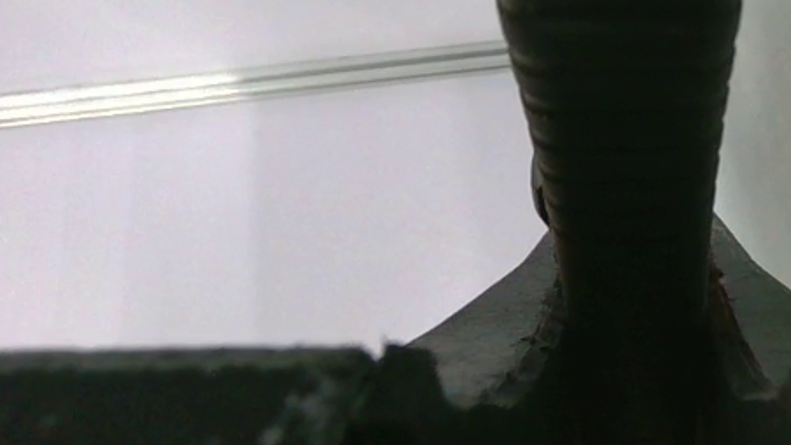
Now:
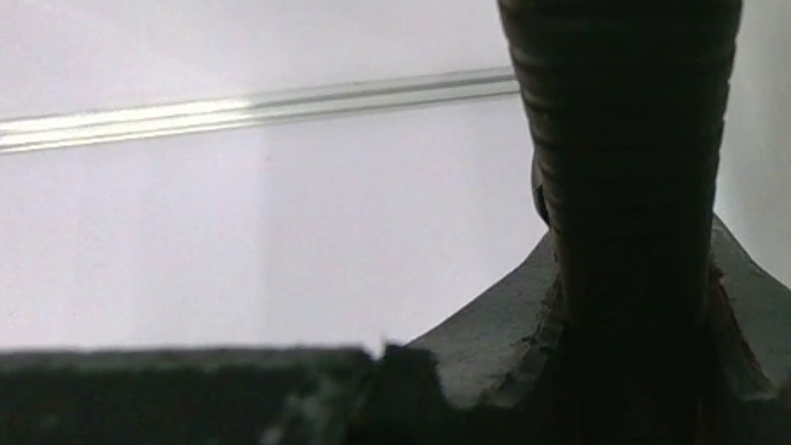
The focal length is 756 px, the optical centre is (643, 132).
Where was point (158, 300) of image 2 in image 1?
[150, 277]
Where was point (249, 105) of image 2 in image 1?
[237, 80]
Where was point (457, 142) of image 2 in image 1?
[450, 118]
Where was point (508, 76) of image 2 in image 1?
[502, 54]
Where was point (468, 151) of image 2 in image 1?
[461, 127]
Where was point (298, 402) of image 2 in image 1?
on the gripper
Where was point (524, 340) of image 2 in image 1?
on the gripper
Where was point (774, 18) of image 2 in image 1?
out of view
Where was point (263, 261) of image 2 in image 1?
[256, 238]
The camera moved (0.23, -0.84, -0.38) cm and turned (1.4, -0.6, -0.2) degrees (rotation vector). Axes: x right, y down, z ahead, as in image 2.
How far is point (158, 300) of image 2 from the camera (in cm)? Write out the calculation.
Same point in image 1: (150, 277)
Lens distortion: small
Without the rotation = (150, 277) rotated by (-1.4, 0.6, 0.2) degrees = (158, 293)
Disparity in y = 293 − 300 = -7 px, too small to triangulate
Estimated depth ≈ 82.3 cm
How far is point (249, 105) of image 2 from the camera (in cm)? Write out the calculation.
Same point in image 1: (237, 80)
Lens distortion: small
Without the rotation = (237, 80) rotated by (-1.4, 0.6, 0.2) degrees = (248, 97)
Disparity in y = 97 − 105 = -8 px, too small to triangulate
Estimated depth ≈ 90.4 cm
